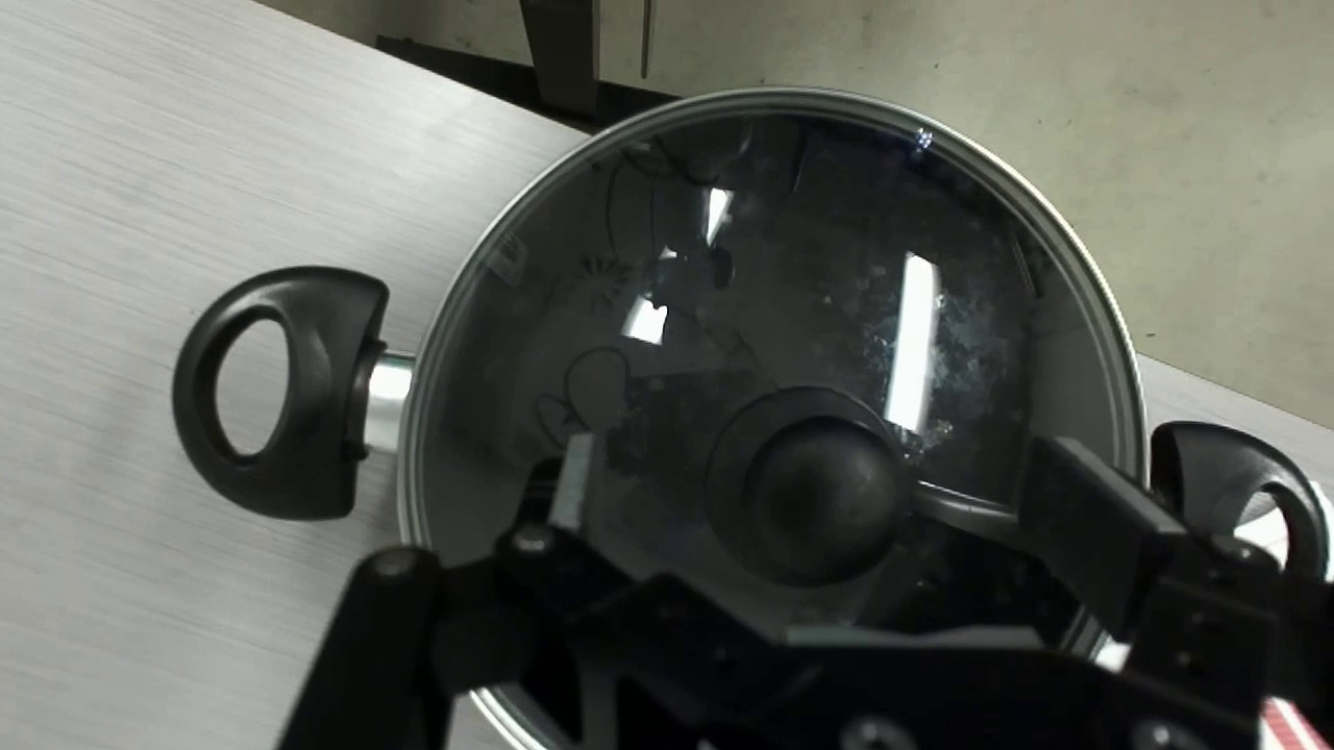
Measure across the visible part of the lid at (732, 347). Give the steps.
Real size ~ 23.4 cm
Edges: (455, 286), (1142, 439)
Size in pixels = sqrt((1142 - 455)**2 + (439 - 286)**2) = 704 px
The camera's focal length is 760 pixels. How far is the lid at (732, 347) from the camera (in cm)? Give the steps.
Depth = focal length * real size / size in pixels = 760 * 23.4 / 704 = 25.3 cm
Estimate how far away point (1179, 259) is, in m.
1.277
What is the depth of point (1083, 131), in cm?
125.4
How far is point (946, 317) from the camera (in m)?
0.243
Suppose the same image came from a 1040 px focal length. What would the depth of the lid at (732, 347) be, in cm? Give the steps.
Depth = focal length * real size / size in pixels = 1040 * 23.4 / 704 = 34.6 cm
